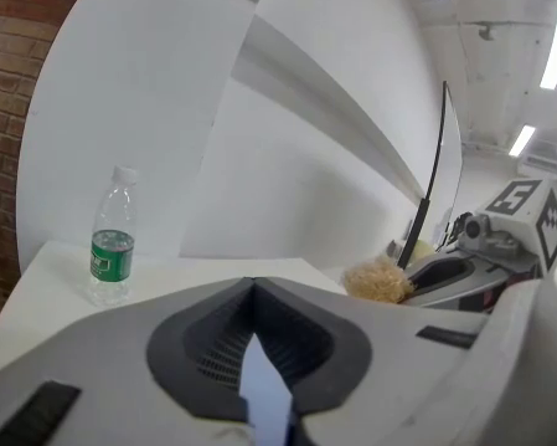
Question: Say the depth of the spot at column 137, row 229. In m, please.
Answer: 0.357 meters

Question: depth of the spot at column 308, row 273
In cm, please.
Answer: 66.6 centimeters

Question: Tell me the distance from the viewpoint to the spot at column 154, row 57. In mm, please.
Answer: 229 millimeters

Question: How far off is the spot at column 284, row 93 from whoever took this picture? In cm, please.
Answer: 65.0 centimeters

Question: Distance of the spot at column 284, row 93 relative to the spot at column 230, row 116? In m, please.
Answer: 0.271 meters

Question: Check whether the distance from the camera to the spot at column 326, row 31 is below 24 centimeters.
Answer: no

